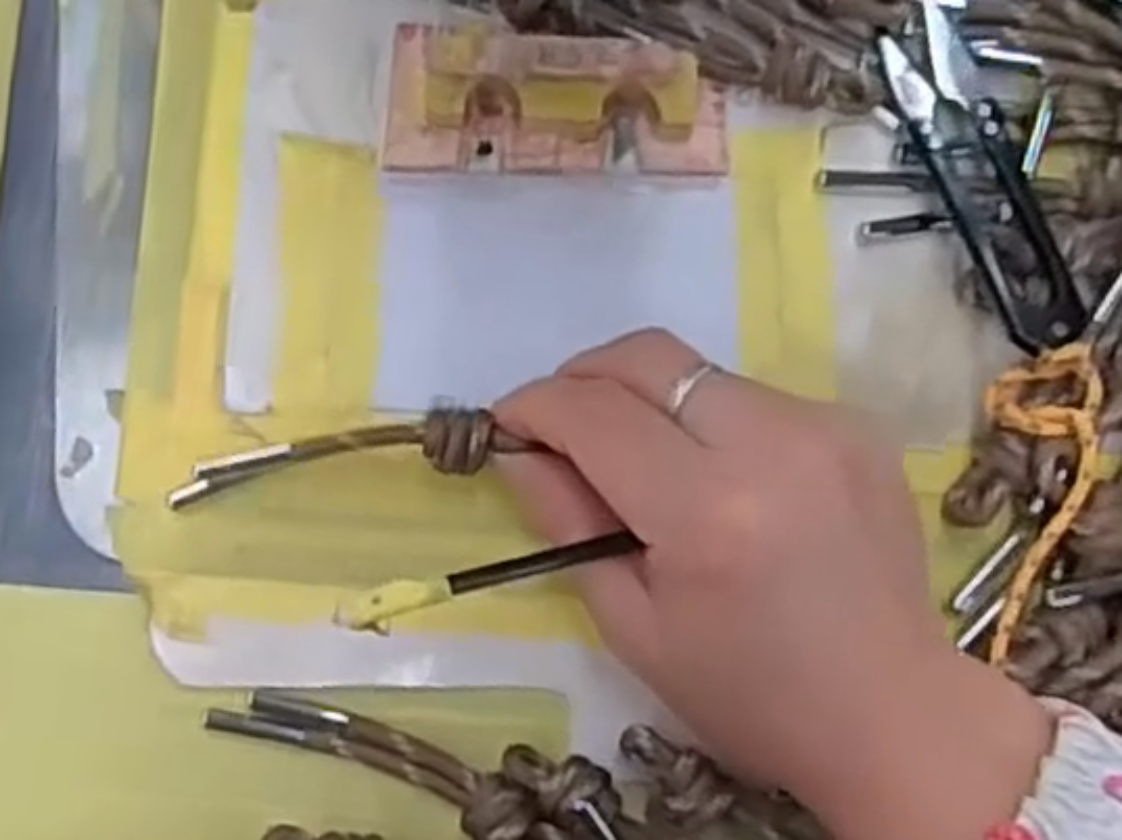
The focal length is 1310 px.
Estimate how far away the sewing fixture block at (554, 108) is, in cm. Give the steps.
Edges: (387, 95), (725, 102)
True span ≈ 8.6 cm
Apparent span = sqrt((725 - 387)^2 + (102 - 95)^2) = 338 px
Distance = focal length * true span / apparent span = 1310 * 8.6 / 338 = 33.3 cm
